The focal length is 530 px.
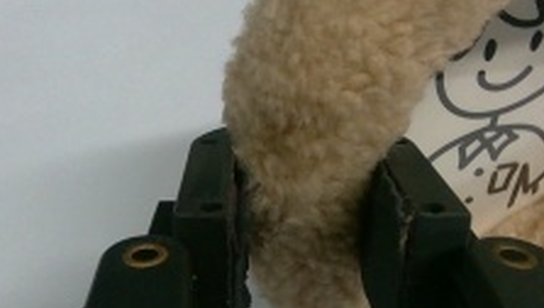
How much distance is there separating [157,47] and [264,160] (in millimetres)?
159

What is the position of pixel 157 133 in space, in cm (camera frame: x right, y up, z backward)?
(-4.4, 0.8, -20.1)

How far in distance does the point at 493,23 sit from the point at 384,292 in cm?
5.3

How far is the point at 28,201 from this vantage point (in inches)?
6.90

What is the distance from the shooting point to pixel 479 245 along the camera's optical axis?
7.5 cm

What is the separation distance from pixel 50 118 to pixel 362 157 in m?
0.15

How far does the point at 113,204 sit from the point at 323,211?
10.7 cm

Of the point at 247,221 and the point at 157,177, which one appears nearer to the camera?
the point at 247,221

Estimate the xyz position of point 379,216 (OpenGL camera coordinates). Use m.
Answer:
(0.017, -0.010, -0.087)

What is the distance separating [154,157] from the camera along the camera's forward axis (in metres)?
0.19

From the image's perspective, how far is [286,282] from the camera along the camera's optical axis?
3.92 inches

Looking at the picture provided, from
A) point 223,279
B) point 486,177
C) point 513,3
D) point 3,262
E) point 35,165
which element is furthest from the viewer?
point 35,165

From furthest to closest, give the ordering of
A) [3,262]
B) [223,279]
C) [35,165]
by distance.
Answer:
[35,165] → [3,262] → [223,279]

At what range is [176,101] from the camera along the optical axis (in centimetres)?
21.4

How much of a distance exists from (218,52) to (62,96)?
70 mm

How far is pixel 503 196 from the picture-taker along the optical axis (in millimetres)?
134

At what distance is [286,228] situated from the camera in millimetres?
94

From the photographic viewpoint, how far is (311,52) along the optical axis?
0.276 ft

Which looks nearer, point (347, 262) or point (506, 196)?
point (347, 262)

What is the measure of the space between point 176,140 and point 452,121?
0.377 ft

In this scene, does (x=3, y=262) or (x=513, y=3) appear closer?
(x=513, y=3)

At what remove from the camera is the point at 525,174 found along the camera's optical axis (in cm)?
13.0

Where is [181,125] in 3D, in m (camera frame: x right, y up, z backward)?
(-0.035, 0.011, -0.205)
